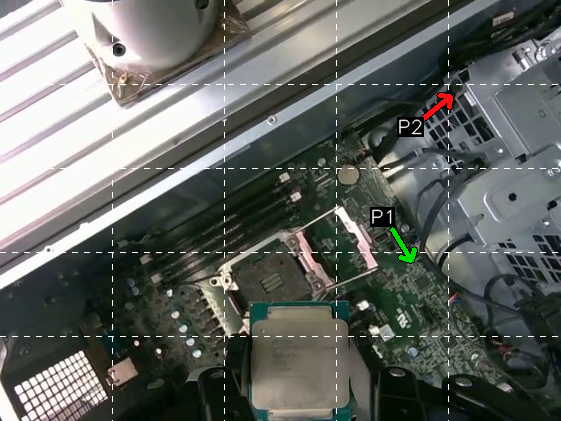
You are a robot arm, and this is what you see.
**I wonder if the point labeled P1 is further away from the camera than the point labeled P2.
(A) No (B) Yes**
(B) Yes

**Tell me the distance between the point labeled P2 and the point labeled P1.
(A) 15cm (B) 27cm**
(A) 15cm

